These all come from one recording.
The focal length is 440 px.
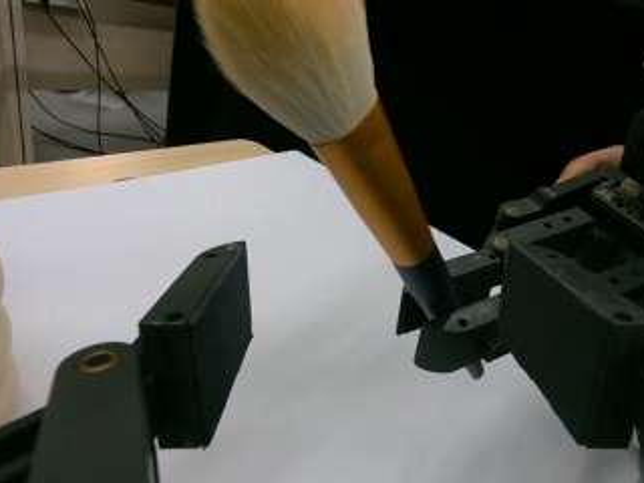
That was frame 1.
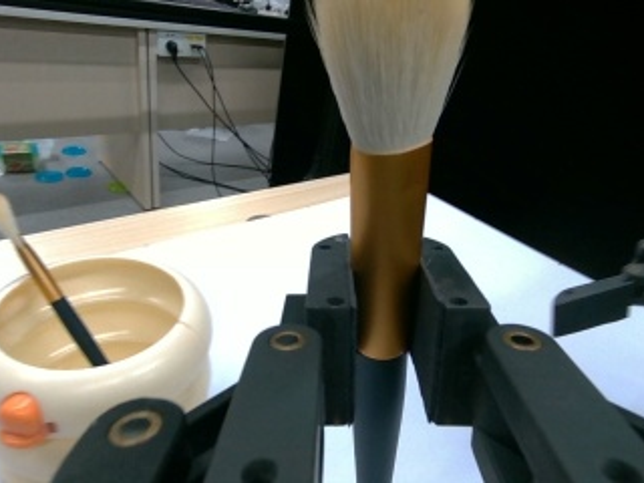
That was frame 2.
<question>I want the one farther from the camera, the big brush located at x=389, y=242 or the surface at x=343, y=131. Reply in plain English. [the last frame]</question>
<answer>That would be the surface at x=343, y=131.</answer>
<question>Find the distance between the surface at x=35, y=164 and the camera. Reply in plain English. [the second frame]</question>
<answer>I'd estimate 1827 millimeters.</answer>
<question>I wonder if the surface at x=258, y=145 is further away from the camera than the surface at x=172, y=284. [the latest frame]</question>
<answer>Yes</answer>
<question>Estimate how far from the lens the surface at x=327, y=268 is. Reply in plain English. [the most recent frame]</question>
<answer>Somewhere near 93 millimeters.</answer>
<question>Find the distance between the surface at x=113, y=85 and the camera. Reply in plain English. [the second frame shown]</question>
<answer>Around 1425 millimeters.</answer>
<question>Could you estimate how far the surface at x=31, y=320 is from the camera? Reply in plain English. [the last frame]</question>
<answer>Estimated at 213 millimeters.</answer>
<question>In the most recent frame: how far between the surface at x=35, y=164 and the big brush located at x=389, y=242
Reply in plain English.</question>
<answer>The distance is about 2134 millimeters.</answer>
